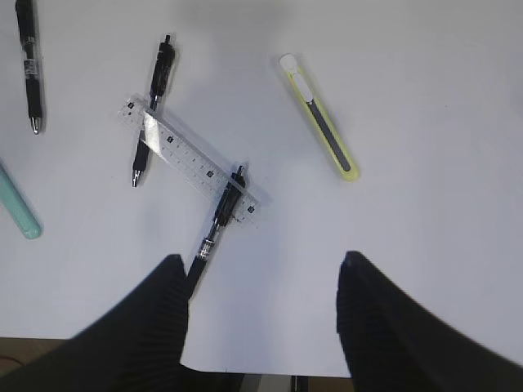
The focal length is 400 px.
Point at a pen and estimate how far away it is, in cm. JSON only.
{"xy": [29, 65], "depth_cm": 39.5}
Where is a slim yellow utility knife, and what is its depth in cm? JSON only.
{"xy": [319, 116], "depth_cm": 35.9}
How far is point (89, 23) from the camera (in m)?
0.40
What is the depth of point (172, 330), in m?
0.10
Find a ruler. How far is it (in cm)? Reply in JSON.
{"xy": [166, 139], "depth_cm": 37.2}
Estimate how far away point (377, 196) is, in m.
0.36
